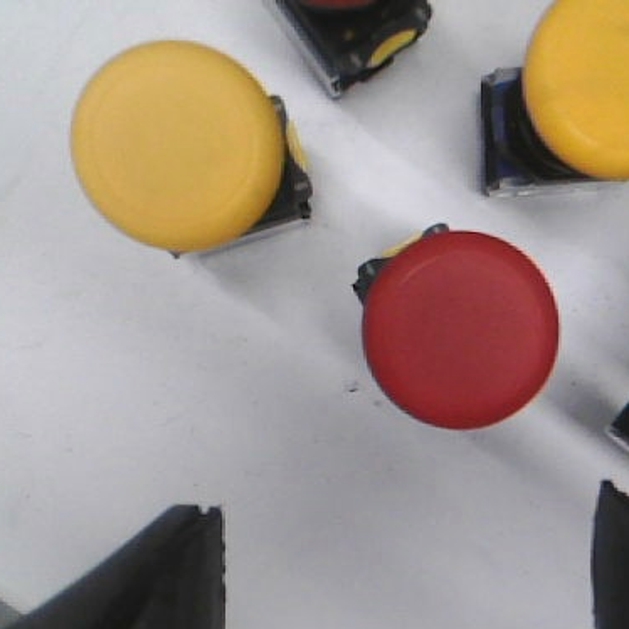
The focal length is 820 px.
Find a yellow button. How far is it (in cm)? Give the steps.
Location: (179, 143)
Opposite edges: (87, 85), (268, 205)
Size in the image = √((268 − 87)² + (205 − 85)²) = 217 px
Real size ≈ 3.8 cm
Depth = focal length × real size ÷ size in the image = 820 × 3.8 ÷ 217 = 14.4 cm
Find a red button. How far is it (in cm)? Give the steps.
Location: (459, 310)
Opposite edges: (460, 232), (460, 428)
Size in the image = 428 − 232 = 196 px
Real size ≈ 3.7 cm
Depth = focal length × real size ÷ size in the image = 820 × 3.7 ÷ 196 = 15.5 cm
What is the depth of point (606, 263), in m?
0.234
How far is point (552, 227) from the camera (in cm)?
23.2
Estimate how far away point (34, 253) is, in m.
0.223
